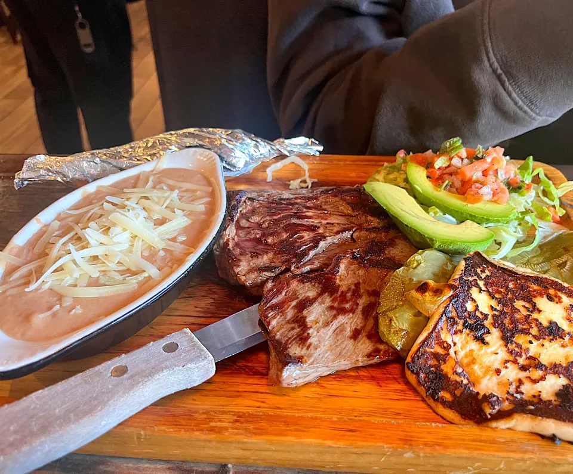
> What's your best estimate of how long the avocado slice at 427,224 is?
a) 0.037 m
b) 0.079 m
b) 0.079 m
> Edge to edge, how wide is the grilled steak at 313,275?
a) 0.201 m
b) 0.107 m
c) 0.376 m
b) 0.107 m
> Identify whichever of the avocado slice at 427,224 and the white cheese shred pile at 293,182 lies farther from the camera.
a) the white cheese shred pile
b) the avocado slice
a) the white cheese shred pile
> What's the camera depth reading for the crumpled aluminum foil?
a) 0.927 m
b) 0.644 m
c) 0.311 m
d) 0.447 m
d) 0.447 m
